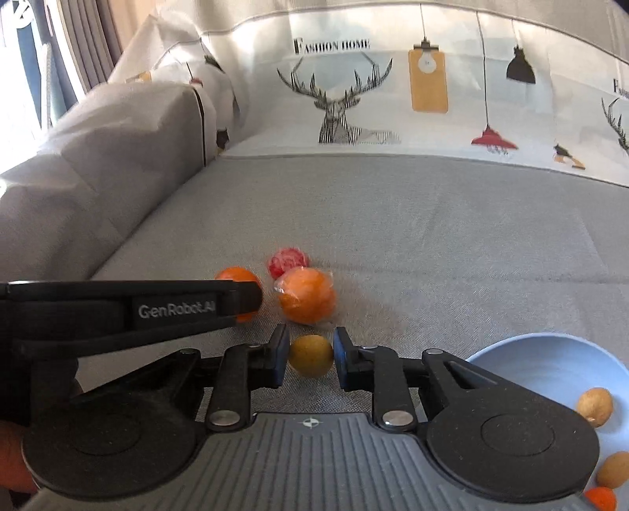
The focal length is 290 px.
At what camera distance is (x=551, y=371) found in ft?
0.431

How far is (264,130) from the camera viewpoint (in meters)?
0.472

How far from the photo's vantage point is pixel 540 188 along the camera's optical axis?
274 millimetres

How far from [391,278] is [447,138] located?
0.288m

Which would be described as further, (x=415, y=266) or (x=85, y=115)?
(x=85, y=115)

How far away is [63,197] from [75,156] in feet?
0.150

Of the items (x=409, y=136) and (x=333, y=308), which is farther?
(x=409, y=136)

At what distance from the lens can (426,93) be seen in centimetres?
38.7

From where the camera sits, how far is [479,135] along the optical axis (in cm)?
37.1

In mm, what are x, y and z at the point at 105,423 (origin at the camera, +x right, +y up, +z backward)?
(-46, -35, -46)

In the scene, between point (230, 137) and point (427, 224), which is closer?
point (427, 224)

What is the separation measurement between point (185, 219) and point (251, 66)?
1.014 ft

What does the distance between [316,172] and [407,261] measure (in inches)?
7.21

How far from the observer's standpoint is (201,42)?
40.1cm

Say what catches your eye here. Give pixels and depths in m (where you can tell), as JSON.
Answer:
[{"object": "orange", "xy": [236, 275]}, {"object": "small yellow-brown fruit", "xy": [311, 354], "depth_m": 0.128}, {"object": "blue bowl", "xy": [550, 354], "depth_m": 0.133}, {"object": "deer-print backrest", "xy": [342, 98], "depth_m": 0.429}]

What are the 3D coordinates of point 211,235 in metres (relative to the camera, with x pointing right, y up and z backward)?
(-0.105, 0.030, -0.295)

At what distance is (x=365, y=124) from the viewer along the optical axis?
1.373 feet

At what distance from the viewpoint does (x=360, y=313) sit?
8.17 inches
